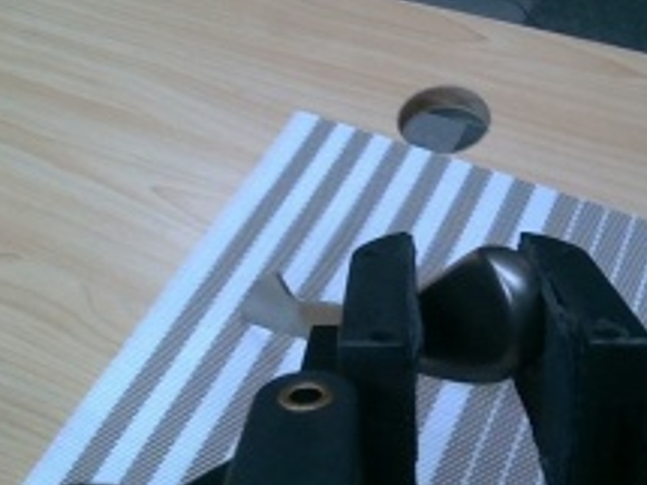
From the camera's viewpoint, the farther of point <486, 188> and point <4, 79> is point <4, 79>.
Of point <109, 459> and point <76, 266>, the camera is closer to point <109, 459>.
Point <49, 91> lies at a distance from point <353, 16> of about 0.188 m.
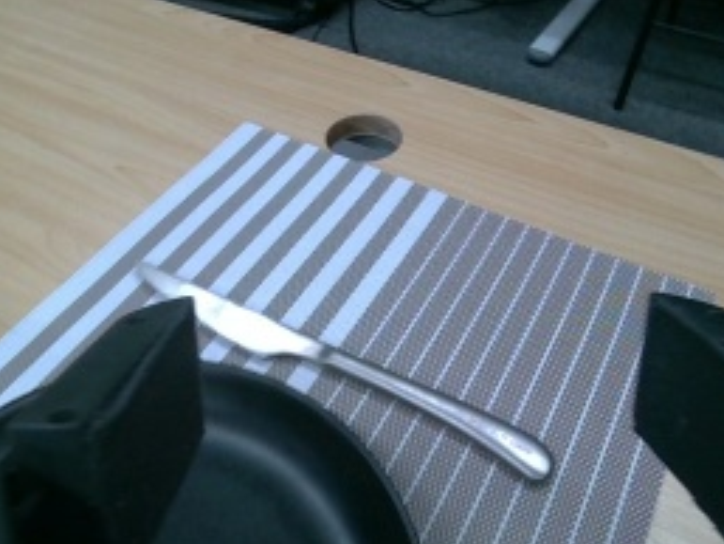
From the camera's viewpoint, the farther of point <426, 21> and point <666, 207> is point <426, 21>.
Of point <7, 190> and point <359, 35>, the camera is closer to point <7, 190>.
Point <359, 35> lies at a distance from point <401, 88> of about 1.395 m.
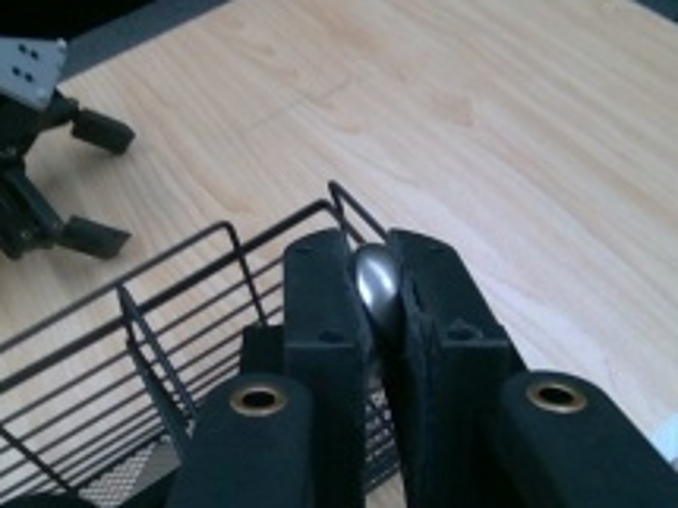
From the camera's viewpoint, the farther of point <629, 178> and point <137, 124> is point <137, 124>.
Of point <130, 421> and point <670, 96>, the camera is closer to point <130, 421>.
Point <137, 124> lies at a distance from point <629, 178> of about 0.343 m.
